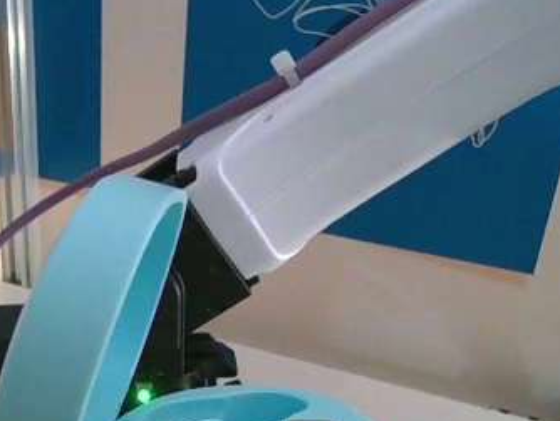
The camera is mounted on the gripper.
What's the distance from my viewpoint to point (559, 108)? A rough figure will do.
=> Its depth is about 66 cm.
Where along the depth axis is point (56, 178), counting from the camera? A rough figure will do.
=> It's about 87 cm away.
Any idea how far point (559, 108) is from point (488, 413)? A rough figure will do.
=> Somewhere around 31 cm.
Looking at this photo, what's the depth of point (57, 270)? A rough figure will do.
=> About 7 cm from the camera.
If I'm looking through this camera, how far away is point (431, 193)? A rough figure will do.
=> It's about 72 cm away.
distance from camera to point (488, 413)? A rough figure will do.
=> Around 66 cm.
How far is point (57, 270) from point (431, 193)? A rough figure will do.
=> ~67 cm
